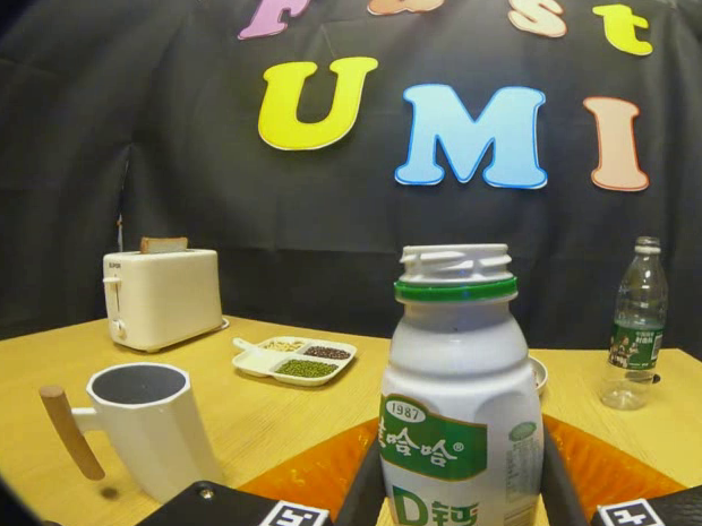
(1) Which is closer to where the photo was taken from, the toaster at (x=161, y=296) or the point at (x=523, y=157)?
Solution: The toaster at (x=161, y=296), by the look of it.
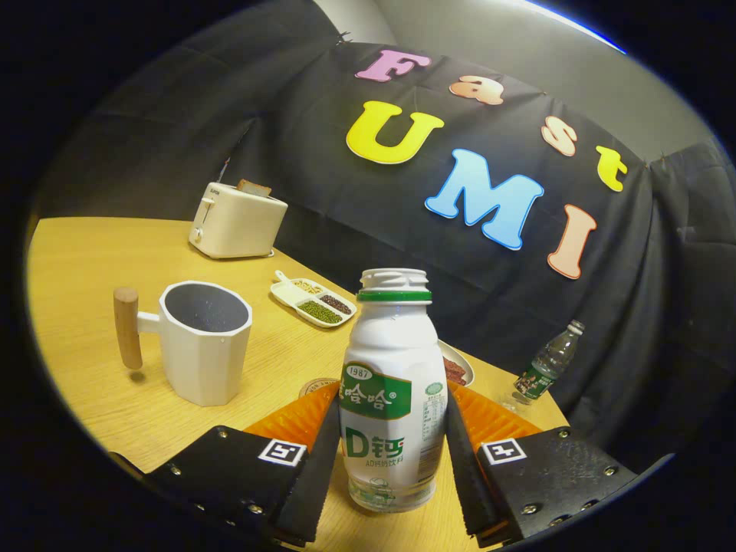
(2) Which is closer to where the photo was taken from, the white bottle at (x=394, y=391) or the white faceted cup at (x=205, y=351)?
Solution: The white bottle, by the look of it.
